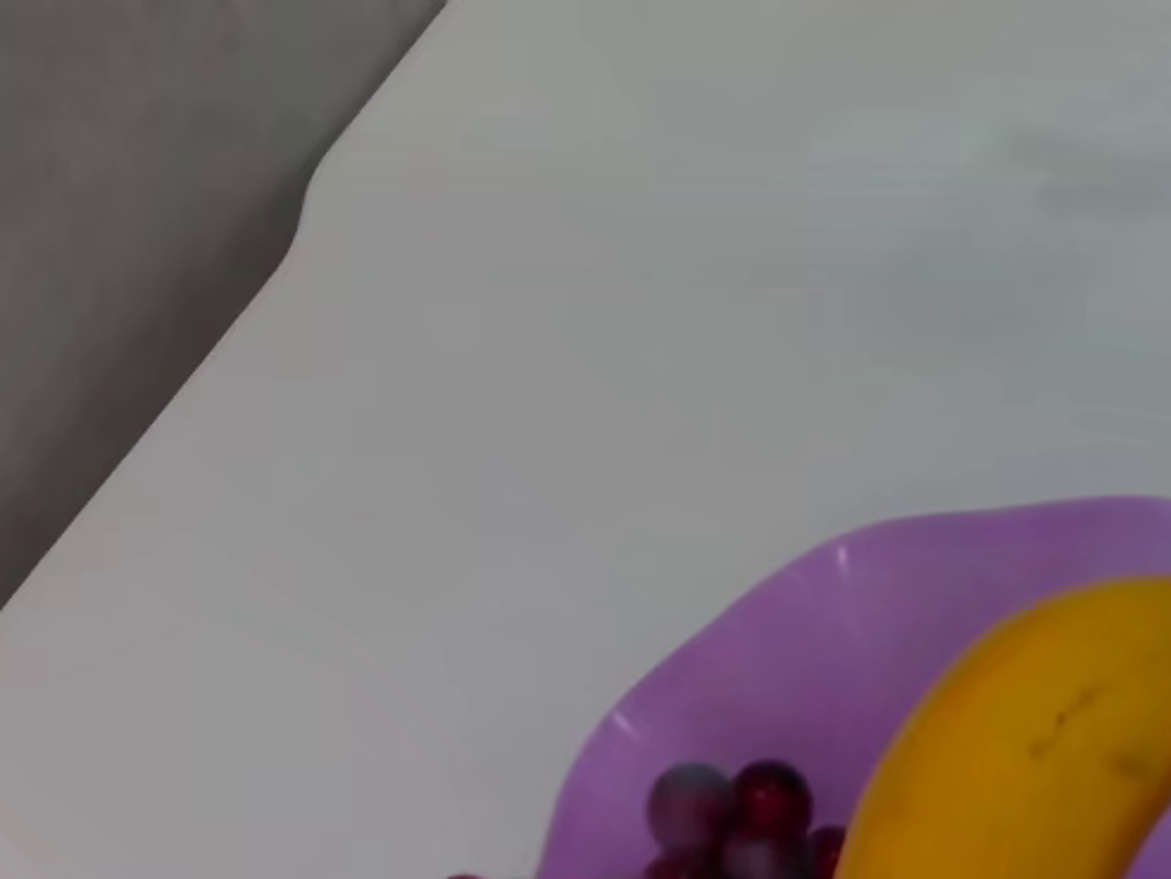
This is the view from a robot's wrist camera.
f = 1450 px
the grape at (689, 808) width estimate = 1.9 cm
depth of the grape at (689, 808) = 29.2 cm
